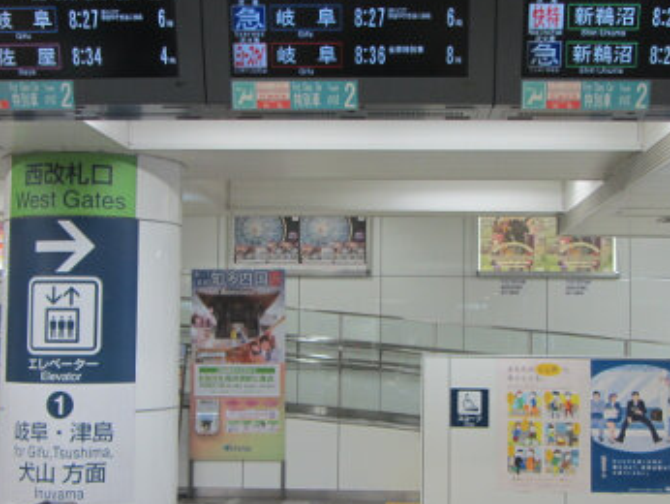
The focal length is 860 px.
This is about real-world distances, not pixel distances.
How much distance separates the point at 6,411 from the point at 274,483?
4639mm

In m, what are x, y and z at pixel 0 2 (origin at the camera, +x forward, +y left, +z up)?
(3.04, 1.15, 0.86)

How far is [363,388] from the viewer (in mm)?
9573

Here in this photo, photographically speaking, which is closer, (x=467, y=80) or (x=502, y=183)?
(x=467, y=80)

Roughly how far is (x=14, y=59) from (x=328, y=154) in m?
2.33

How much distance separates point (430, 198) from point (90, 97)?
5085 millimetres

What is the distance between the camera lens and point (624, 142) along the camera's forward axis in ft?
15.9

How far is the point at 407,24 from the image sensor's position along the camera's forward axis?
2925 mm

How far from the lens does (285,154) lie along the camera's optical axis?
516 cm

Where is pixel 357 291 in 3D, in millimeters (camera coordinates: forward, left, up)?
(10725, -283, -497)

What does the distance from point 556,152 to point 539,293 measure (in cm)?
591

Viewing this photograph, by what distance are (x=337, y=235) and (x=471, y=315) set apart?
1945 mm

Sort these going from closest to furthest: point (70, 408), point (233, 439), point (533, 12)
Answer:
point (533, 12) < point (70, 408) < point (233, 439)

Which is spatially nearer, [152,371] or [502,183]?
[152,371]

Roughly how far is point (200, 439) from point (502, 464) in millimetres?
2701

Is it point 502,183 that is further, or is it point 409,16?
point 502,183

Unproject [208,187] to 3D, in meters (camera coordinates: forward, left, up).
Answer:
(7.82, 1.14, 0.58)

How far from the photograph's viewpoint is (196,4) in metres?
2.97

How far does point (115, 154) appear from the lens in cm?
515

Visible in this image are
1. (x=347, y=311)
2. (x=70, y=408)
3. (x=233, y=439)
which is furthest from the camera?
(x=347, y=311)

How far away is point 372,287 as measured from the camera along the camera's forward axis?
1073 centimetres

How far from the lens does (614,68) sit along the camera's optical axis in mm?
2853

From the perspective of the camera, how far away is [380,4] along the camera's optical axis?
2.92m
